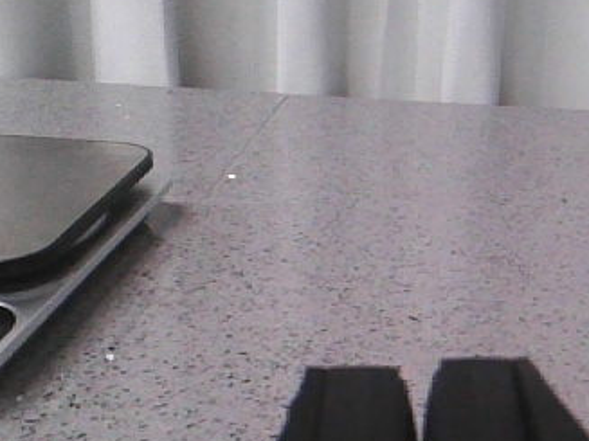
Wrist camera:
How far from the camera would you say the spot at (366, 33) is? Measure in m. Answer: 0.735m
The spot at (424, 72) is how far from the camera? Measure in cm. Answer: 72.9cm
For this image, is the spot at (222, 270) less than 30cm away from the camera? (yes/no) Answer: no
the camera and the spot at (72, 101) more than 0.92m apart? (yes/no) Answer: no
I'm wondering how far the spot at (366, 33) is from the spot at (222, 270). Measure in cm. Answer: 37.4cm
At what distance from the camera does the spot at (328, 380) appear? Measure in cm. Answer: 10.0cm
